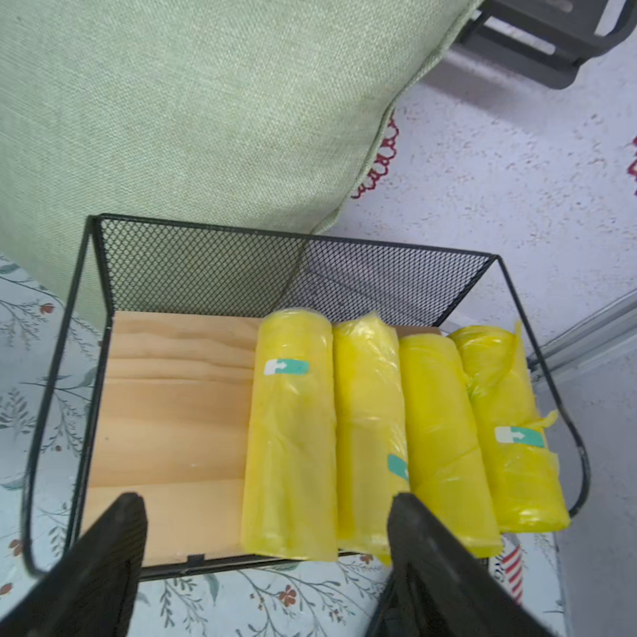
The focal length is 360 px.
Operator: Tell me which way, left or right, the TCP should go for the teal sticker at column 509, row 434. Tell me briefly.
Robot: For the teal sticker at column 509, row 434, it's right.
Operator: Verify: TCP axis passes within 0.029 m of the label at column 278, row 366.
Robot: Nope.
Operator: how much distance between gripper fingers and the yellow roll at column 289, row 498
Tell me briefly.
Robot: I estimate 0.098 m.
Operator: how far forward along the gripper's pointing direction is the label at column 278, row 366 relative to the finger tips
Tell me briefly.
Robot: 0.126 m in the pointing direction.
Operator: Forward distance along the gripper's pointing direction, fingertips to the teal sticker at column 509, row 434? Tell me briefly.
Robot: That'd be 0.113 m.
